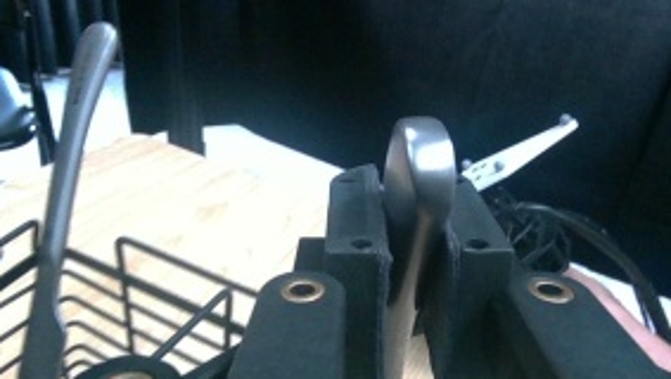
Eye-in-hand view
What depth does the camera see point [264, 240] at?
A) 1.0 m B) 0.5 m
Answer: B
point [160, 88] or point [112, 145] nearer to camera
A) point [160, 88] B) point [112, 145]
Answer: B
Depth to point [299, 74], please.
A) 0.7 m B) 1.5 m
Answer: B
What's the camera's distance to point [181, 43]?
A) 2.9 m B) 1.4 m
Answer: B
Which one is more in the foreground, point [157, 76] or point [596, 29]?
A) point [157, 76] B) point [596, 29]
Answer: B
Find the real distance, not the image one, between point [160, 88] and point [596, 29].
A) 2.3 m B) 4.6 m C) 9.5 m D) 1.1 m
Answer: D
